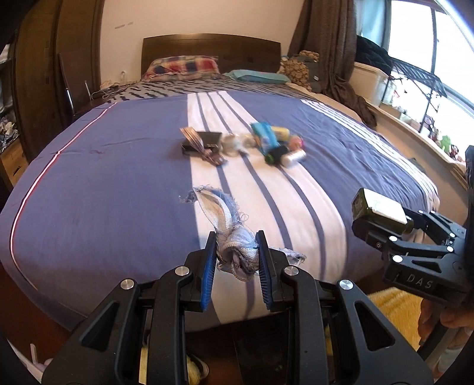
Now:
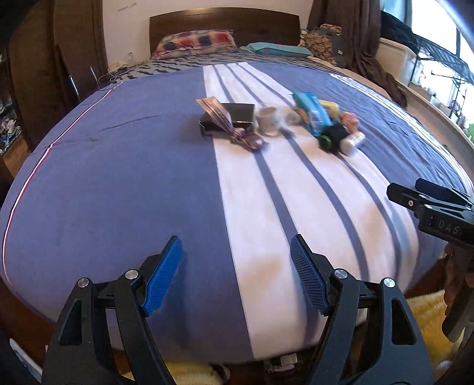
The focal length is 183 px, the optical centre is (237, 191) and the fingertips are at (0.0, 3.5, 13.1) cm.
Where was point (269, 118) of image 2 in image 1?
[229, 143]
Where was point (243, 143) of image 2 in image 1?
[210, 160]
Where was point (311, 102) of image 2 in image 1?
[264, 130]
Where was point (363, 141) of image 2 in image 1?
[303, 157]
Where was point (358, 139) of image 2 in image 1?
[297, 155]
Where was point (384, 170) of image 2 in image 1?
[319, 179]
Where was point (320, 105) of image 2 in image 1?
[272, 132]
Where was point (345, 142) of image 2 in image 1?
[285, 157]
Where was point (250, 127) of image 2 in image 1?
[216, 149]
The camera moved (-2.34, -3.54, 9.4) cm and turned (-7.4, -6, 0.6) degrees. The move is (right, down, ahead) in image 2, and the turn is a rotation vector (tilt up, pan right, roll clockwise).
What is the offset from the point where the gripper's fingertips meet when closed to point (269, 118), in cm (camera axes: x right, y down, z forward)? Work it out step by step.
In image 1: (229, 143)
Lens distortion: too large to triangulate
Depth ~ 22.3 cm
Right of the camera ~ 4.1 cm
Down from the camera ~ -9.4 cm
Offset = (right, down, depth) - fingertips = (4.1, -9.4, 22.3) - (0.0, 3.5, 13.1) = (4.1, -12.9, 9.2) cm
Between the fingers? no
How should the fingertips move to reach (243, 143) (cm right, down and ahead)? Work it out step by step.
In image 1: (210, 160)
Lens distortion: small
Corrected for the turn = (210, 160) rotated by (7.4, 6, -0.6) degrees = (228, 136)
Disparity in x = 228 - 243 = -15 px
Pixels from centre = 228 - 237 = -9 px
Depth = (focal length * move right - pixels from centre * move ahead) / disparity = (183 * (-2.34) - (-9) * 9.4) / (-15) = (-428.22 - (-84.6)) / (-15) = -343.62 / (-15) = 22.9 cm
Right of the camera = (x - centre x) * depth / focal length = (243 - 237) * 22.9 / 183 = 0.8 cm
Down from the camera = (y - centre y) * depth / focal length = (143 - 191) * 22.9 / 183 = -6.0 cm
Offset = (right, down, depth) - fingertips = (0.8, -6.0, 22.9) - (0.0, 3.5, 13.1) = (0.8, -9.5, 9.8) cm
Between the fingers? no
